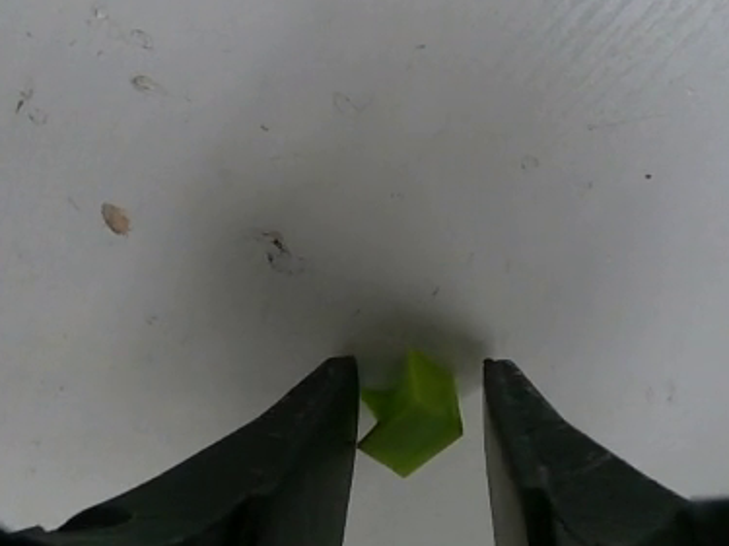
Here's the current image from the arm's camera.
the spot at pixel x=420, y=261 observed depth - 14 cm
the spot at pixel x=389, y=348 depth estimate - 15 cm
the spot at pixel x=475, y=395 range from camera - 15 cm
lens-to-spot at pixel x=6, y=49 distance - 11 cm
